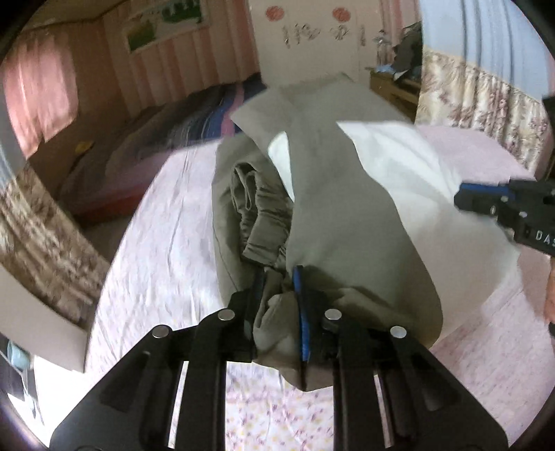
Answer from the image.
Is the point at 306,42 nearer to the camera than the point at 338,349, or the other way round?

point at 338,349

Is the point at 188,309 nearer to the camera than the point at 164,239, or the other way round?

point at 188,309

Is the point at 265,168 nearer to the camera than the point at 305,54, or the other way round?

point at 265,168

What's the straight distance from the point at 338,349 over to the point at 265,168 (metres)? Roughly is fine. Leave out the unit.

0.15

